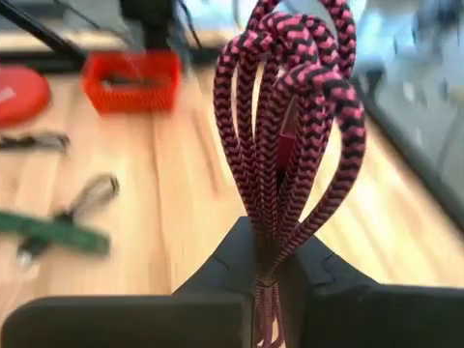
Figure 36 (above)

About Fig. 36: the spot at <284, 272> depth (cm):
7.9
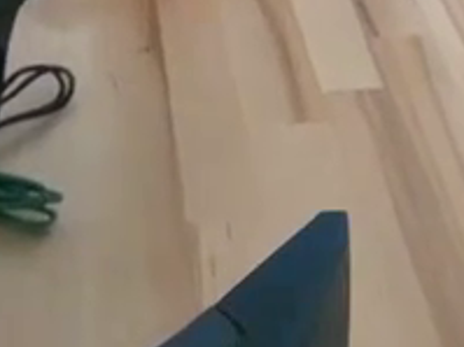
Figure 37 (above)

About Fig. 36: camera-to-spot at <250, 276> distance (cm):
6.5
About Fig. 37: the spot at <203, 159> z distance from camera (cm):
43.1
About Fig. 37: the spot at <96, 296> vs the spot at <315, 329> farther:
spot at <96, 296>
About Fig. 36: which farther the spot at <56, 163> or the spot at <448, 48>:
spot at <448, 48>
